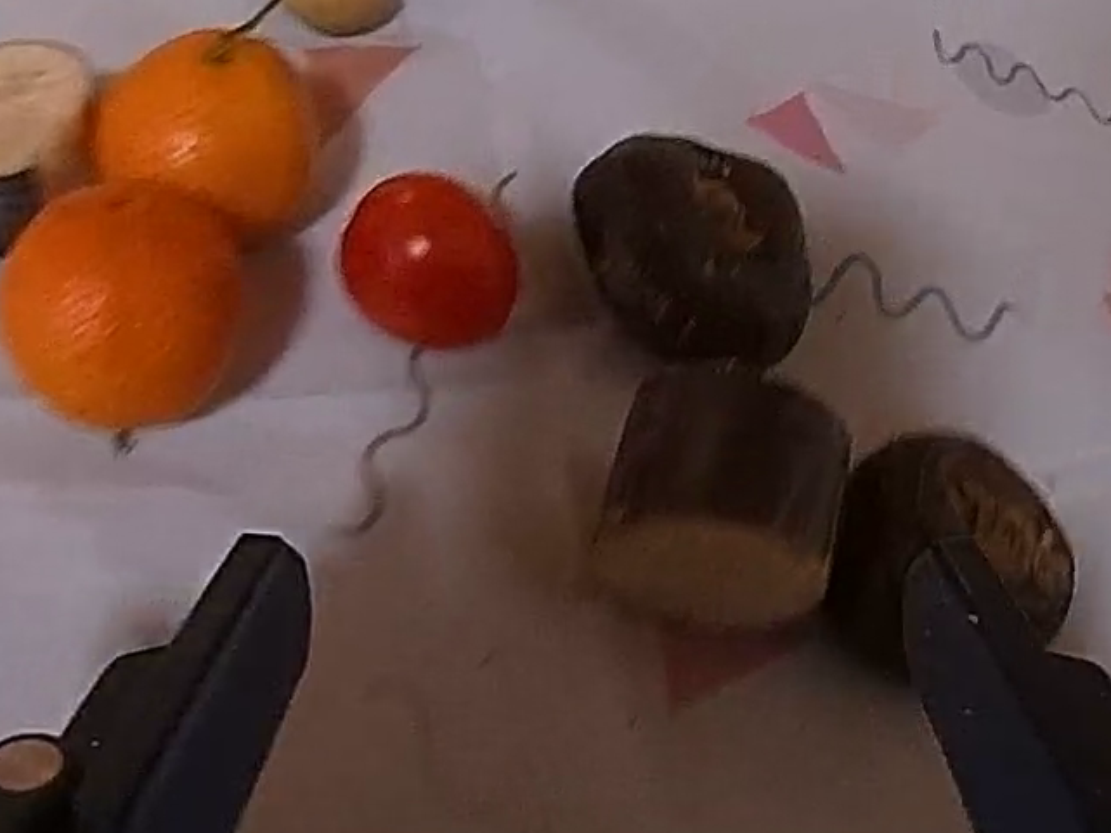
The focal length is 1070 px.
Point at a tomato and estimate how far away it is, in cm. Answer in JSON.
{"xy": [430, 258], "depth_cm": 16.8}
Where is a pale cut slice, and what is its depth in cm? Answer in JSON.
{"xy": [6, 115], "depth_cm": 16.2}
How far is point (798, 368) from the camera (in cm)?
19.5
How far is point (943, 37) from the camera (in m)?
0.286
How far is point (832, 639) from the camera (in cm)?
16.0
